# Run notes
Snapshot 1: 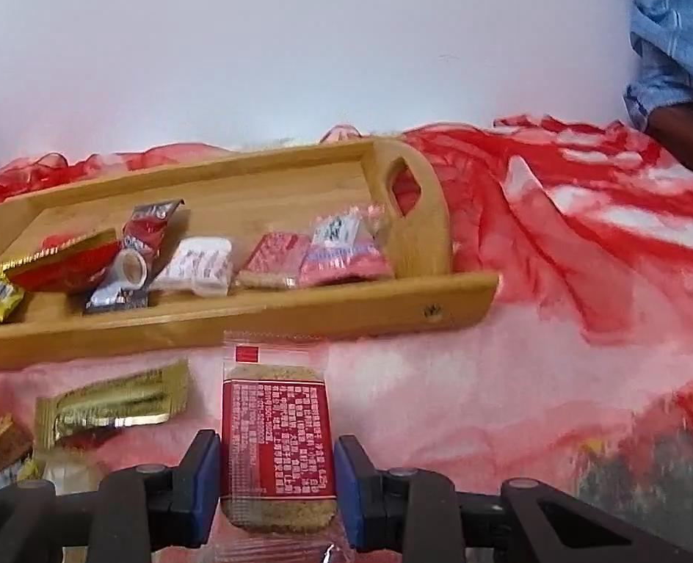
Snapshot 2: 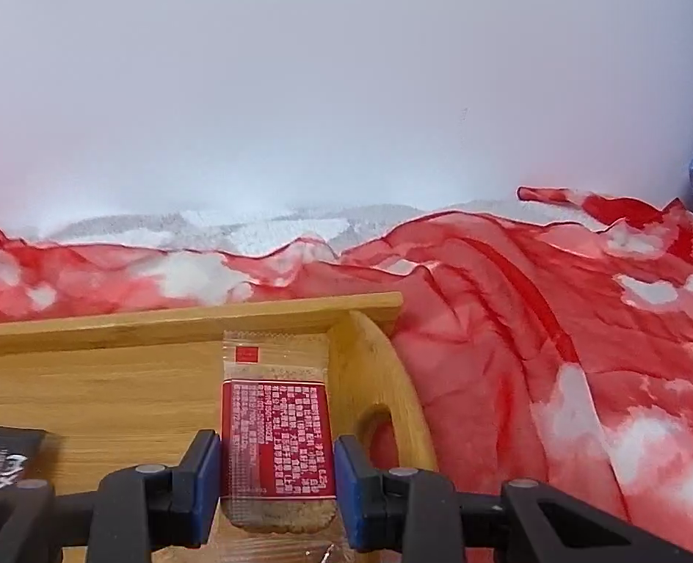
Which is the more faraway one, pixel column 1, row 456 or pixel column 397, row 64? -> Ranking pixel column 1, row 456 and pixel column 397, row 64 by depth, the farther comes out as pixel column 397, row 64.
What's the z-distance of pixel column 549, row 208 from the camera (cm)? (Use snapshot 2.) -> The range from the camera to pixel column 549, row 208 is 48.1cm.
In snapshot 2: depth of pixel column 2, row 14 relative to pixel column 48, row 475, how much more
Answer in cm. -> Relative to the camera, pixel column 2, row 14 is deeper than pixel column 48, row 475 by 18.0cm.
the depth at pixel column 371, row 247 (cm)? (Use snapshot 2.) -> The camera depth at pixel column 371, row 247 is 40.1cm.
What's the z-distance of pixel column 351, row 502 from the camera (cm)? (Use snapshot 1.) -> The camera depth at pixel column 351, row 502 is 10.5cm.
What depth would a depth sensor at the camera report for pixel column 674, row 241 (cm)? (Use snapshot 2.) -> The depth of pixel column 674, row 241 is 43.5cm.
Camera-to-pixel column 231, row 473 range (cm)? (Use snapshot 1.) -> The camera sees pixel column 231, row 473 at a depth of 13.8cm.
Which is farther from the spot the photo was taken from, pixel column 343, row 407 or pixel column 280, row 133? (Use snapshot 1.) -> Seen from the camera, of pixel column 343, row 407 and pixel column 280, row 133 the further one is pixel column 280, row 133.
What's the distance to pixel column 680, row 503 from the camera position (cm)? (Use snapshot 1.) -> The distance between the lens and pixel column 680, row 503 is 16.5cm.
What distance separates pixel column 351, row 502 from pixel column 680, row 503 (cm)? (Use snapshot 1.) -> Pixel column 351, row 502 and pixel column 680, row 503 are 14.4cm apart.
